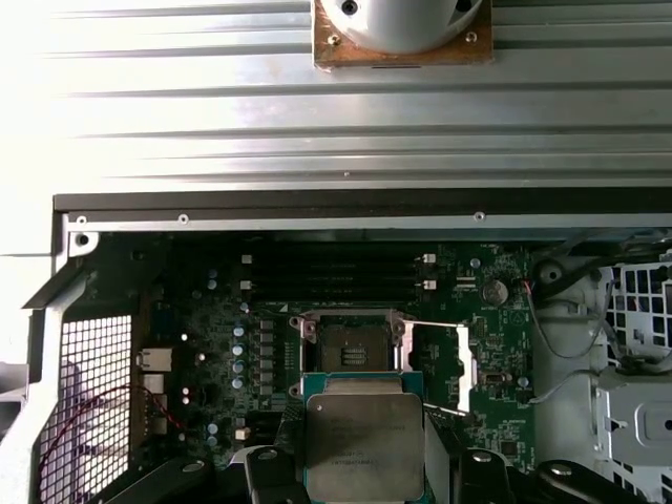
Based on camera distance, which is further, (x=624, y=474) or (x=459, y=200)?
(x=624, y=474)

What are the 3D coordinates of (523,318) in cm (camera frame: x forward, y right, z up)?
(33.3, 15.2, -4.9)

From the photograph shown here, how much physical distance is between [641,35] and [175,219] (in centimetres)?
42.3

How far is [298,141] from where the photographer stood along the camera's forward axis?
37.2 cm

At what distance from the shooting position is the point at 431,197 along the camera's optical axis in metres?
0.191

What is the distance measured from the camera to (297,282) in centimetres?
34.0

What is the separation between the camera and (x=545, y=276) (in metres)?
0.348

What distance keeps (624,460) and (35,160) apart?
518 mm

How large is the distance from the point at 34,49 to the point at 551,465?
51.2 centimetres

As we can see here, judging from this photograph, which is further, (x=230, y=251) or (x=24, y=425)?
(x=230, y=251)

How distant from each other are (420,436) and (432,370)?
188 mm

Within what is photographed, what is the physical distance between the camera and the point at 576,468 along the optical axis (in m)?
0.105

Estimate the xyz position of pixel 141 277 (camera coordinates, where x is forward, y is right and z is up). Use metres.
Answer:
(0.279, -0.130, -0.013)

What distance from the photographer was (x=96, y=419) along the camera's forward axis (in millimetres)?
263

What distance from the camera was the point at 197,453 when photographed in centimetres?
33.2

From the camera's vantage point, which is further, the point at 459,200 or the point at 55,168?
the point at 55,168

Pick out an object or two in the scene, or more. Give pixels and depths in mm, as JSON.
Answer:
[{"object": "vent grille", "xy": [93, 389], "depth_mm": 261}, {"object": "cover", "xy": [446, 362], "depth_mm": 332}, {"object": "cpu", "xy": [365, 431], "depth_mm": 152}]

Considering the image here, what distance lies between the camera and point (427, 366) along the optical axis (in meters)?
0.332
